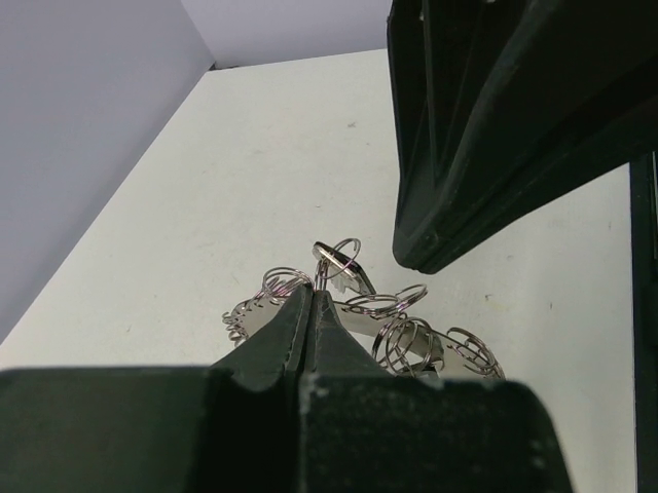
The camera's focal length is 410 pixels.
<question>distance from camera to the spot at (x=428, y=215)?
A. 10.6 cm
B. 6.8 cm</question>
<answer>A</answer>
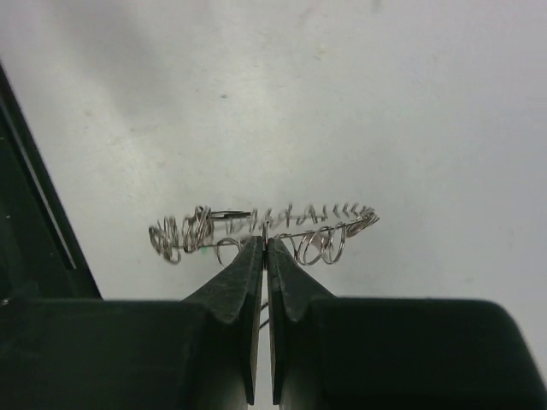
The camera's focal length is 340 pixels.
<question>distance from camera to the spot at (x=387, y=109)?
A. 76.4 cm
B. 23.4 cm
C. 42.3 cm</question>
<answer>C</answer>
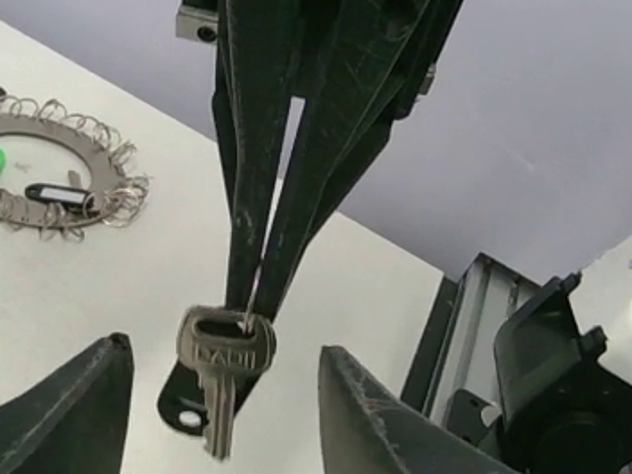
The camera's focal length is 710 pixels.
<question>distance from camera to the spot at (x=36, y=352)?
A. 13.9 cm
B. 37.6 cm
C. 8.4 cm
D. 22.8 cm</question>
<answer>B</answer>
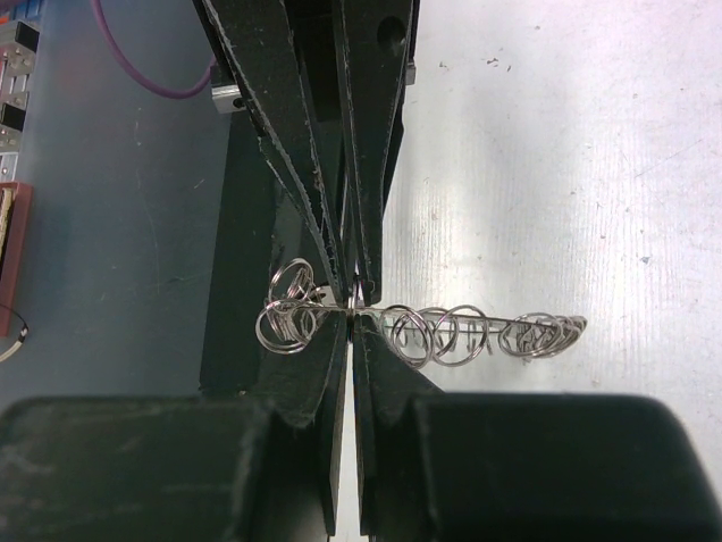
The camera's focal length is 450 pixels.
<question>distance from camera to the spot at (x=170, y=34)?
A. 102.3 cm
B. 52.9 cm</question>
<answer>B</answer>
